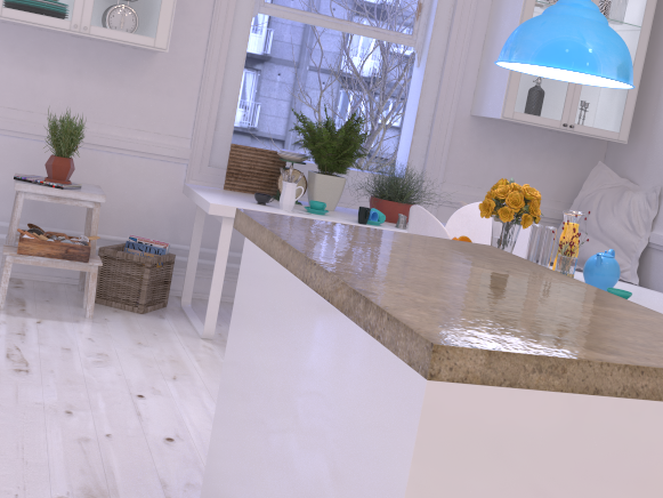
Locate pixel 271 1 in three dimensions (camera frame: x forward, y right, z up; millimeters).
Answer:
(5493, -327, 1342)

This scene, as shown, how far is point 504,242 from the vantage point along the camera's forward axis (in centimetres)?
386

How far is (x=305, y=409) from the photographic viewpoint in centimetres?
164

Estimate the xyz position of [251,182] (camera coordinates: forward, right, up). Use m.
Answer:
(5.16, -0.40, 0.34)

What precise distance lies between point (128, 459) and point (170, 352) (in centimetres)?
129

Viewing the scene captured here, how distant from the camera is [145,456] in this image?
3.04 meters

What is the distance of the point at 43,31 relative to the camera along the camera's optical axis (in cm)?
505

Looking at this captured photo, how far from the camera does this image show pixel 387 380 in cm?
133

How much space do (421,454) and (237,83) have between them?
437cm

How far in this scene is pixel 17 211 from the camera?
462 centimetres

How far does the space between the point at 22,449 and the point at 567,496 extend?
203cm

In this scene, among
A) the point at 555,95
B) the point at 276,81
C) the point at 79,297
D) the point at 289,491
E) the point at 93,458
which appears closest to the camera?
the point at 289,491

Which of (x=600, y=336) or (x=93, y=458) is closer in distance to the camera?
(x=600, y=336)

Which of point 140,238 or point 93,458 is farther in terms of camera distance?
point 140,238

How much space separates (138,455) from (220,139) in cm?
267

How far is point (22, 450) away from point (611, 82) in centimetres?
267

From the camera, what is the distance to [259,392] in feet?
6.28

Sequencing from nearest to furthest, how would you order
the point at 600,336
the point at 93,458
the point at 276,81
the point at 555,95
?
the point at 600,336 < the point at 93,458 < the point at 555,95 < the point at 276,81

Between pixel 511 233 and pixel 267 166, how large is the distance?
5.58 feet

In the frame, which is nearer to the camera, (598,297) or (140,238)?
(598,297)

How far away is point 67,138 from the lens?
4.64 metres

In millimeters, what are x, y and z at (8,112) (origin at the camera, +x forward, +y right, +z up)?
(5067, -1586, 673)

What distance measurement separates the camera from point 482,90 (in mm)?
5679
